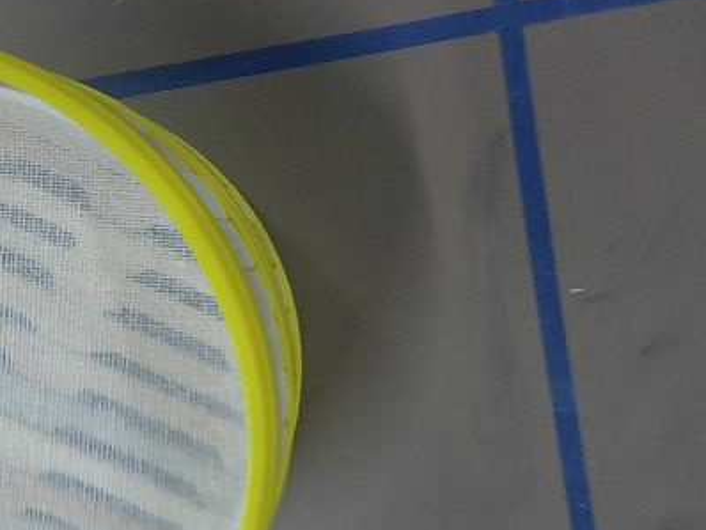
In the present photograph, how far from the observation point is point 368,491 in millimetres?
374

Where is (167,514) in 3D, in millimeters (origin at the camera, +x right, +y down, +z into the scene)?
(-64, 86, 279)

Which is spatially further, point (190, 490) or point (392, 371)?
point (392, 371)

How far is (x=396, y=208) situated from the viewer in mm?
369

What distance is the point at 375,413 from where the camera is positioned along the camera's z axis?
37.2cm

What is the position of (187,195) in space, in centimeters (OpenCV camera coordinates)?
(-4.7, -2.0, 23.4)

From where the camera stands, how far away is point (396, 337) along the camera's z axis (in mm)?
371

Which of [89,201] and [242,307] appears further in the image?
[89,201]

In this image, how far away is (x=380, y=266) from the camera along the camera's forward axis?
0.370 meters

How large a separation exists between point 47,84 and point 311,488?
0.717 feet

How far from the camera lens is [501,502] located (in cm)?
37.2

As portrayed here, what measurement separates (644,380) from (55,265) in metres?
0.255

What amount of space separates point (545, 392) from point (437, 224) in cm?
9.1

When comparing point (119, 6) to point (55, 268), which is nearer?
point (55, 268)

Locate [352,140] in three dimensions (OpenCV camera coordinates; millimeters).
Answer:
(0, -56, 368)

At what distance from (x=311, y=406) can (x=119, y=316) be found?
0.118 metres

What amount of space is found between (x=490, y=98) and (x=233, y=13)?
120 millimetres

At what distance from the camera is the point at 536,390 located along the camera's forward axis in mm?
370

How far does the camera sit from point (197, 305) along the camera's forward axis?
0.277 metres

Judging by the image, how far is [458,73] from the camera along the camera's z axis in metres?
0.366

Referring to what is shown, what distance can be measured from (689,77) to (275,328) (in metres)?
0.225

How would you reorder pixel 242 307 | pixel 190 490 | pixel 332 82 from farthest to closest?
pixel 332 82 > pixel 190 490 > pixel 242 307

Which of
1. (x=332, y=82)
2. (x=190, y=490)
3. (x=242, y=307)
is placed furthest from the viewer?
(x=332, y=82)
